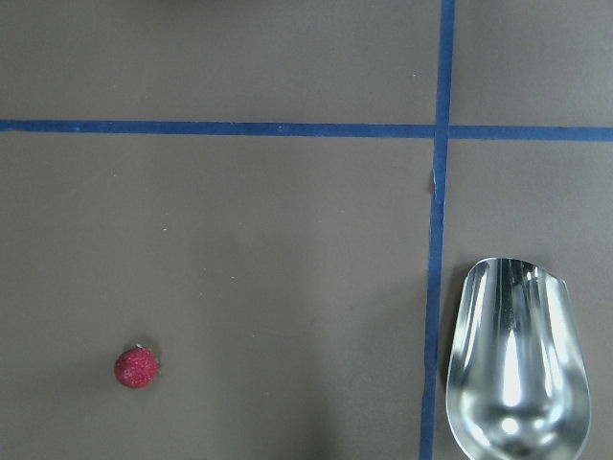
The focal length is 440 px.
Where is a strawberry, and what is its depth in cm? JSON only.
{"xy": [137, 366], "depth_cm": 34.3}
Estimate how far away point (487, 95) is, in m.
0.332
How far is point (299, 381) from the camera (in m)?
0.356
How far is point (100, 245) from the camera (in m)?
0.363
